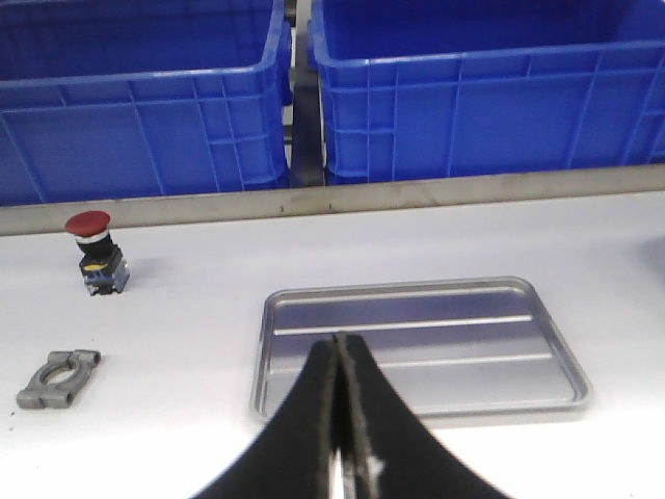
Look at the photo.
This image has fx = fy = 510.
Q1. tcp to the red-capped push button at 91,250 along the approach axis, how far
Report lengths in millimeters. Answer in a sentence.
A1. For the fingertips to be even with the red-capped push button at 91,250, the arm must advance 339 mm.

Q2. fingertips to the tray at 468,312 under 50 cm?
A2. Yes.

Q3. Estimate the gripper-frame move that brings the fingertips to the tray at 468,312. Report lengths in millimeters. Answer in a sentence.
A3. Using the gripper's own axes, the move from the fingertips to the tray at 468,312 is 114 mm to the right, 143 mm down and 292 mm forward.

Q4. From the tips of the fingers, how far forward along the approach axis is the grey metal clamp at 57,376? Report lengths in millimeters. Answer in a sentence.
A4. The axial distance from the jaws to the grey metal clamp at 57,376 is 241 mm.

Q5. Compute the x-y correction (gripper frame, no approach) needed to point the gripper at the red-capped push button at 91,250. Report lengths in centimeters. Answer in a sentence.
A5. Aligning the claw with the red-capped push button at 91,250 in the gripper's own frame takes 22.3 cm to the left and 10.5 cm down.

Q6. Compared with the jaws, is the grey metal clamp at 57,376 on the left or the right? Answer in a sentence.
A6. To reach the grey metal clamp at 57,376, the hand has to go left.

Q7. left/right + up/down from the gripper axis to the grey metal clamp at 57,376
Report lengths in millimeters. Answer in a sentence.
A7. The sideways and vertical offset from the gripper's axis to the grey metal clamp at 57,376 is 218 mm to the left and 173 mm down.

